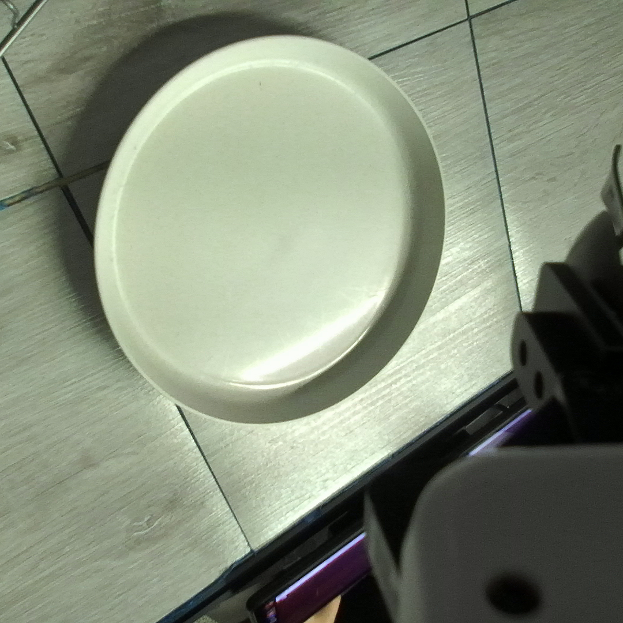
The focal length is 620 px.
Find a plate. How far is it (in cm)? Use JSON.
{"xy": [259, 231], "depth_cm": 41.2}
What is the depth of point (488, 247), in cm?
52.9
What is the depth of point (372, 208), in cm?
45.4
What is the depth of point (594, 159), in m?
0.570
